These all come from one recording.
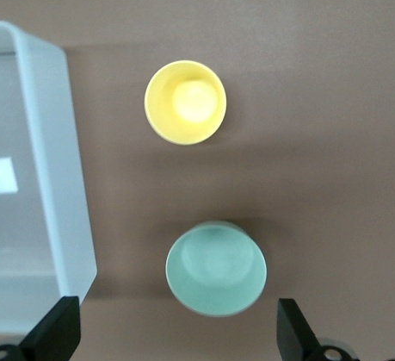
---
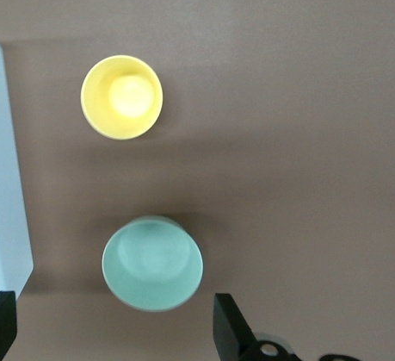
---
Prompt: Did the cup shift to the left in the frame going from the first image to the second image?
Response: yes

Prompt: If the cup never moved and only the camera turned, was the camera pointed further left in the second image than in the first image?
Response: no

